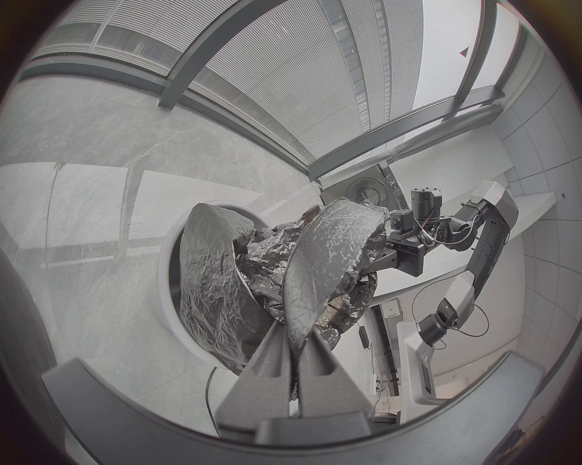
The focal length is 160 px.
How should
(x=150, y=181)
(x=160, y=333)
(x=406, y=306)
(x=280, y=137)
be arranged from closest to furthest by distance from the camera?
(x=160, y=333)
(x=150, y=181)
(x=280, y=137)
(x=406, y=306)

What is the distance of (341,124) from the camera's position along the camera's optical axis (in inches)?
43.10

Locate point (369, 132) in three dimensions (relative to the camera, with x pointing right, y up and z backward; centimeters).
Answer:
(75.9, 98.0, -127.2)

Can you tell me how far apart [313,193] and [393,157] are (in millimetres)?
1028

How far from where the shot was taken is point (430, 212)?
0.751ft

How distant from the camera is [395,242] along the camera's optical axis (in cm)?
22.7

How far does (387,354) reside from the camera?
73.01 inches

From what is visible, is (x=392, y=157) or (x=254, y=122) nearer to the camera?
(x=254, y=122)

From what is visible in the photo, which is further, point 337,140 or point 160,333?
point 337,140

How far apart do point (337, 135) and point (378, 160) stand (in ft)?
2.09

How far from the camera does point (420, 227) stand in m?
0.23

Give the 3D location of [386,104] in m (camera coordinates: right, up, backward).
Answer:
(0.772, 1.048, -0.927)

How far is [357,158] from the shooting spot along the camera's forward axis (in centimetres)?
160.5

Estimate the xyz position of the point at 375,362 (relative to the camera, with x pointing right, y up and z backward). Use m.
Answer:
(0.972, -1.500, -1.369)

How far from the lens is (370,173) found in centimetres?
146.7

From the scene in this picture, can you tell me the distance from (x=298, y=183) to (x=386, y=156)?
1112 millimetres

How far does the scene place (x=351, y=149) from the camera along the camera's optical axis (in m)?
1.39

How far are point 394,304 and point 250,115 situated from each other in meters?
2.57

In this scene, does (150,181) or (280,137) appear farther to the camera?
(280,137)

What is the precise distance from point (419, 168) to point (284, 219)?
5.752 ft

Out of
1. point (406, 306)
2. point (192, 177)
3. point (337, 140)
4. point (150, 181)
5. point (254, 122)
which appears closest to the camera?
point (150, 181)

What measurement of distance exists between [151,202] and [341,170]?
72.71 inches

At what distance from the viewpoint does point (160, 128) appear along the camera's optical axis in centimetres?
37.4
